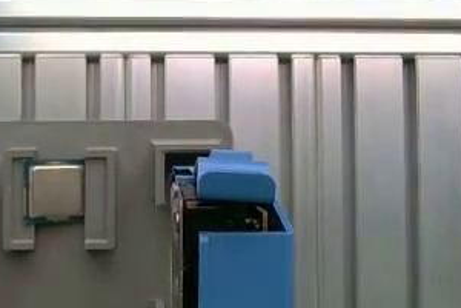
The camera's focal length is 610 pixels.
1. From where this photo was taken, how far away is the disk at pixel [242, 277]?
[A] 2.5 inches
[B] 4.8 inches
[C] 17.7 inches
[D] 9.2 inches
B
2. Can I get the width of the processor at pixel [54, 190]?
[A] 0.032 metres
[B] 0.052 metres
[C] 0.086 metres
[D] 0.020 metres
A
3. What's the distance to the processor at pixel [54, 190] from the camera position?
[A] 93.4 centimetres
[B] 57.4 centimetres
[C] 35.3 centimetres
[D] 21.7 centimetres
C
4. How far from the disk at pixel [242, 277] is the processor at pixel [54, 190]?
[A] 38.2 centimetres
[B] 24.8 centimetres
B
